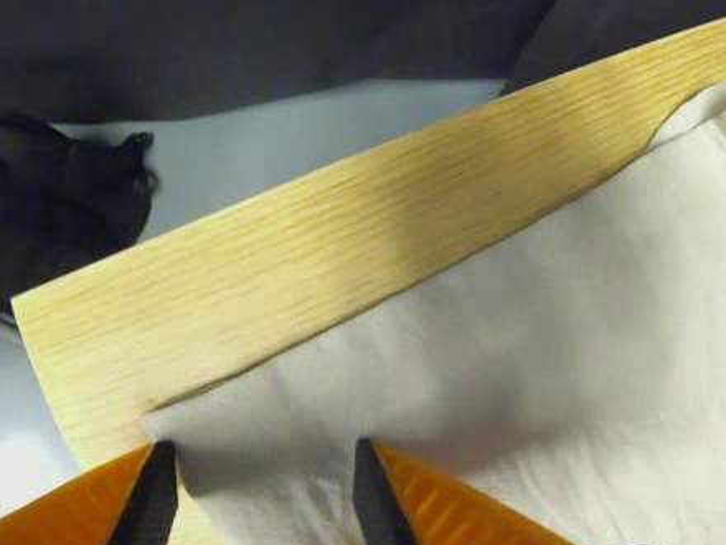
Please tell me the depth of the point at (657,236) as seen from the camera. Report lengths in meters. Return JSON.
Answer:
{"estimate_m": 0.167}
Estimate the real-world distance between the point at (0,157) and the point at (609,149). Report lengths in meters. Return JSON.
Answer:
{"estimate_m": 0.804}
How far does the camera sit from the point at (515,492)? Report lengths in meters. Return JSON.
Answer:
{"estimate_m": 0.155}
